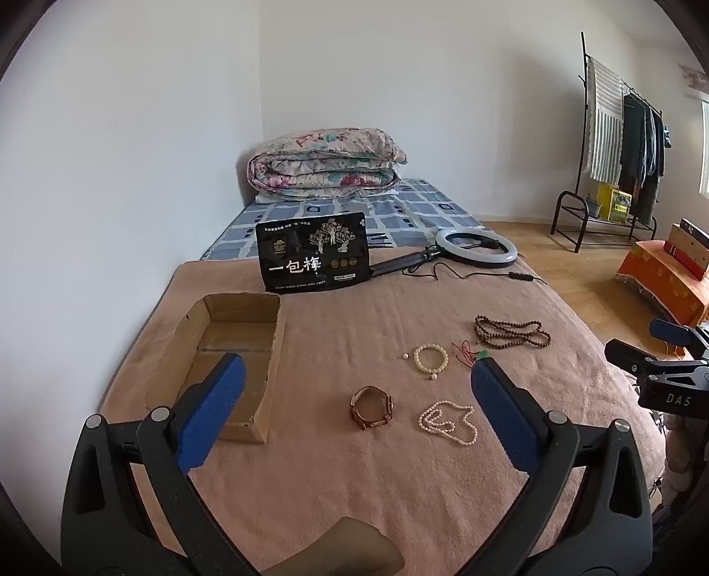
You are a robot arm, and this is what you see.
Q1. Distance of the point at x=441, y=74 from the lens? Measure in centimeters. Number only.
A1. 133.3

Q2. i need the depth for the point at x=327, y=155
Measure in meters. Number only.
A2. 1.134

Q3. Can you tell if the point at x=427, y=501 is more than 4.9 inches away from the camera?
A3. Yes.

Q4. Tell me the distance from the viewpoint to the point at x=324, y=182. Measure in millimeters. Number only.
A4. 1202

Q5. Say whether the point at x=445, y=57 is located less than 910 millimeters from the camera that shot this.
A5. No.

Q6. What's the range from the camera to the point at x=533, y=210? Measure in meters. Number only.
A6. 1.844

